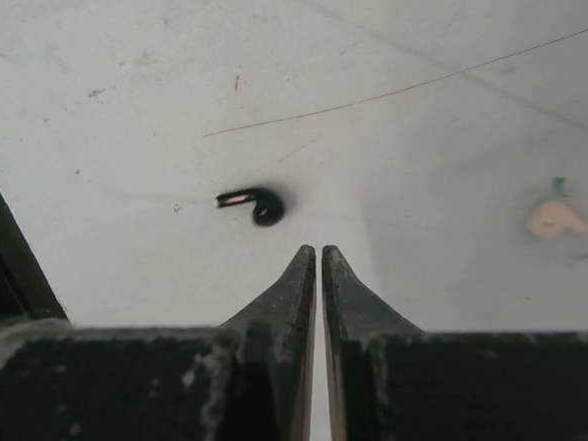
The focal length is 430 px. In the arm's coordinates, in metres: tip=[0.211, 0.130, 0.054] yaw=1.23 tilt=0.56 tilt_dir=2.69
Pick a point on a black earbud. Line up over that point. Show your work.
Black earbud: at (269, 209)
Spot straight below the gripper: (309, 201)
Offset right in the picture: about -0.019 m
Offset up in the picture: about -0.003 m
Picture right, in the arm's axes = (cos(yaw), sin(yaw)) = (cos(1.23), sin(1.23)) = (0.334, 0.942)
Picture up, in the arm's axes = (-sin(yaw), cos(yaw)) = (-0.942, 0.334)
Move = offset right * picture right + offset up * picture up = -0.019 * (0.334, 0.942) + (-0.003) * (-0.942, 0.334) = (-0.004, -0.019) m
Goal = tip + move = (0.211, 0.130) + (-0.004, -0.019) = (0.207, 0.111) m
Distance to move = sqrt((-0.004)^2 + (-0.019)^2) = 0.019 m
Lined up already (within 0.02 m)? 0.019 < 0.02, so yes
